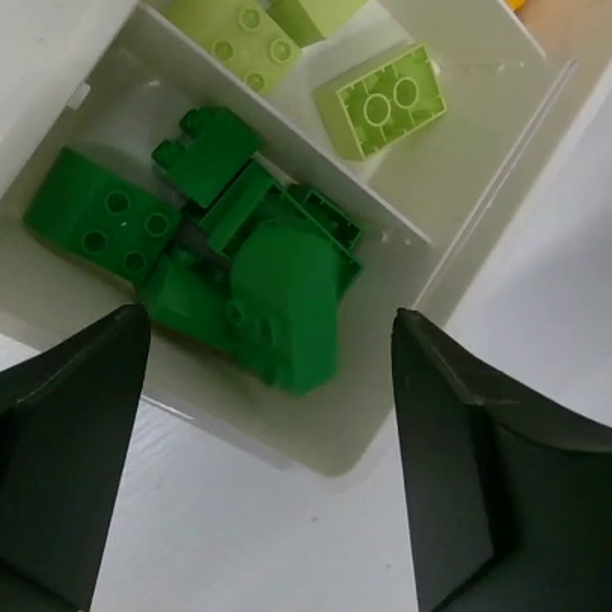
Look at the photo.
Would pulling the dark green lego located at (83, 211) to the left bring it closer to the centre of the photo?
no
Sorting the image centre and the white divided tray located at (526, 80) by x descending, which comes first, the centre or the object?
the object
